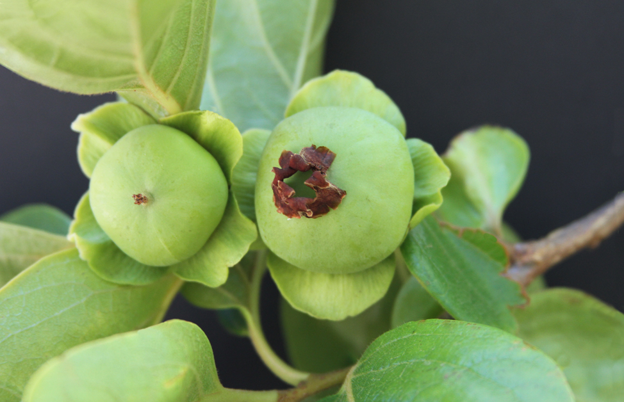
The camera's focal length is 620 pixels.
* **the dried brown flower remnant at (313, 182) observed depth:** 0.105m
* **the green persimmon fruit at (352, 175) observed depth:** 0.110m
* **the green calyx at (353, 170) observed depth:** 0.110m
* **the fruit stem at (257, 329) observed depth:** 0.154m
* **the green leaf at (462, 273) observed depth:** 0.135m
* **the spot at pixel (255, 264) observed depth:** 0.161m
